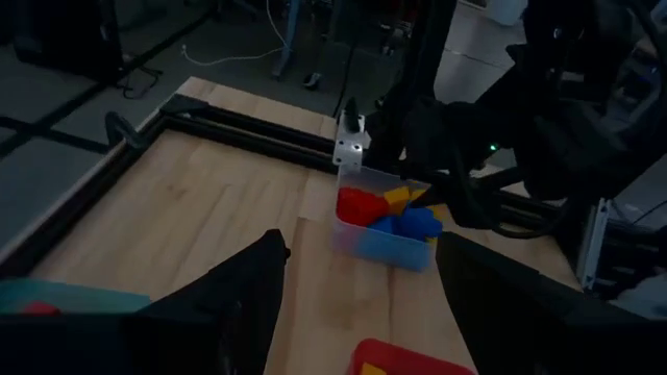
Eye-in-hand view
(1) What distance is the point at (x=256, y=349) from the camera at, in millimetres? Return JSON.
Solution: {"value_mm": 77}
(2) distance from camera to the point at (x=326, y=54), in millimetres? Return JSON.
Solution: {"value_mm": 3253}
(3) Say the depth of the point at (x=70, y=311). Give it in millimetres. Return JSON.
Solution: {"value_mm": 280}
(4) Need depth of the point at (x=244, y=89) from the camera. Give it in millimetres. Return JSON.
Solution: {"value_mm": 2389}
